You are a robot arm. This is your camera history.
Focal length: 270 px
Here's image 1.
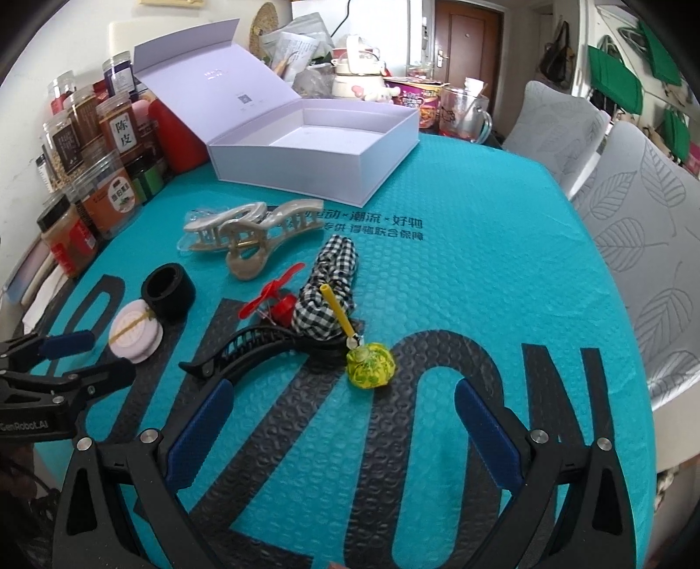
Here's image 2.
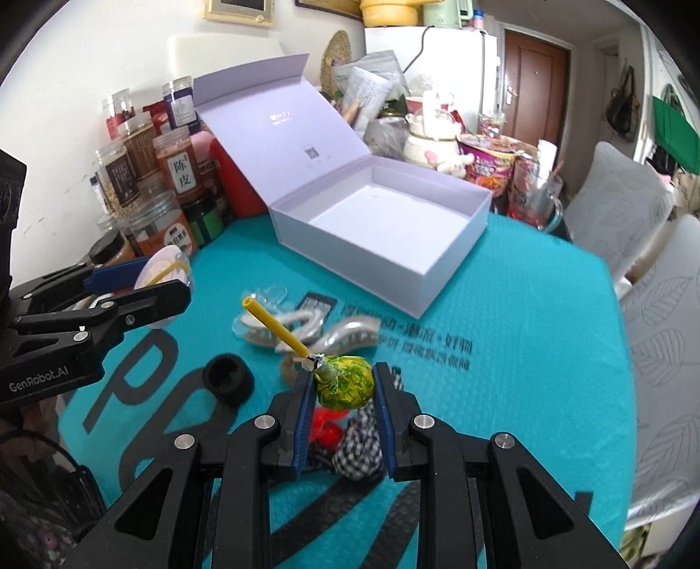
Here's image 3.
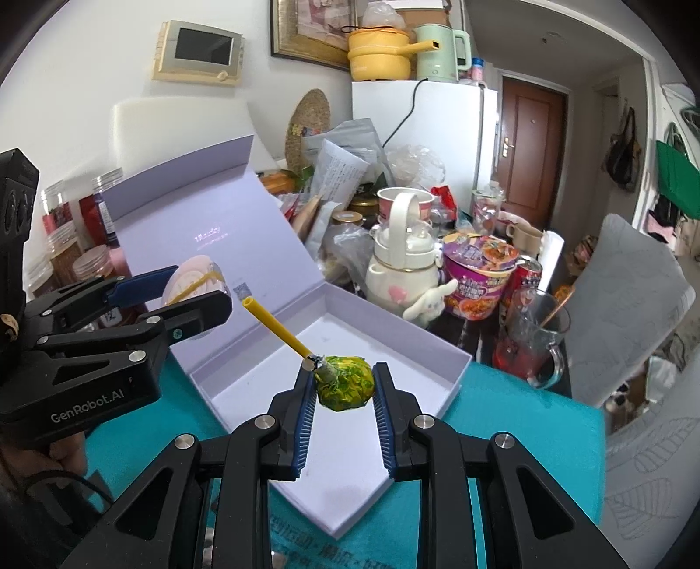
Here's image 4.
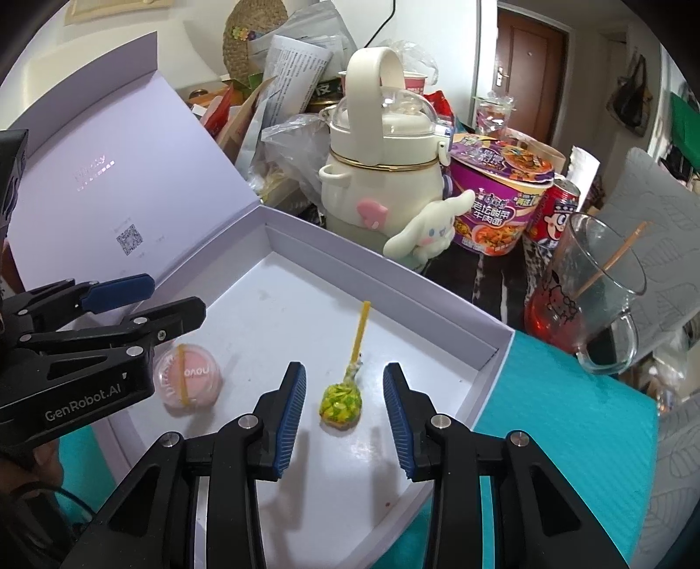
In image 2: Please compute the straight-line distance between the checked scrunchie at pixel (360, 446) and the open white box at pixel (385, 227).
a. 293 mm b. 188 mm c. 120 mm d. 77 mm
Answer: a.
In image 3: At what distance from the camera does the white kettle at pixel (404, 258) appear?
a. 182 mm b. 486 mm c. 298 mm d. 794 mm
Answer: c.
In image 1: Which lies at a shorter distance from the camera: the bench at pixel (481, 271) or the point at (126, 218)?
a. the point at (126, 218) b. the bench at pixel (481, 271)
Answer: b.
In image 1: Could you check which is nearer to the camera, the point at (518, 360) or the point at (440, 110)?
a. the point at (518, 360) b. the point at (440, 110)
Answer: a.
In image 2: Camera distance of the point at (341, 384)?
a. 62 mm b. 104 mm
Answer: b.
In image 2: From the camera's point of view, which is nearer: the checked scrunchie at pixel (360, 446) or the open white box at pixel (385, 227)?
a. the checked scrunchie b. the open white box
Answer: a.
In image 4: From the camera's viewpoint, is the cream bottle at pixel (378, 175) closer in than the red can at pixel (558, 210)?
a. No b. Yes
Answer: b.
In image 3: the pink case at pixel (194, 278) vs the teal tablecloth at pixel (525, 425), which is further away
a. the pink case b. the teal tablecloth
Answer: b.
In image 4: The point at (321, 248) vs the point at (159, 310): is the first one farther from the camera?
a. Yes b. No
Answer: a.
